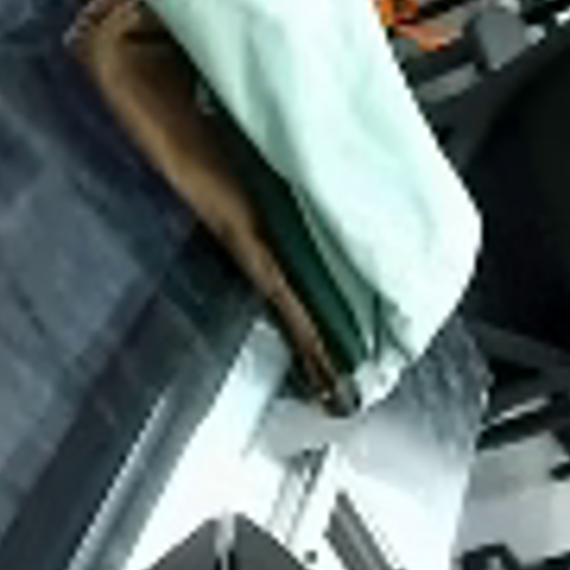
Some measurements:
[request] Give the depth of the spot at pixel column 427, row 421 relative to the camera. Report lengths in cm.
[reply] It's 122.7 centimeters away.
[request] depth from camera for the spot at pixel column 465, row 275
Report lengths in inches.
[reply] Close to 44.0 inches.
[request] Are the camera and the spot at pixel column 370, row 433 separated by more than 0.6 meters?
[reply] Yes.
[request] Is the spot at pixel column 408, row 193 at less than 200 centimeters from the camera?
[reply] Yes.
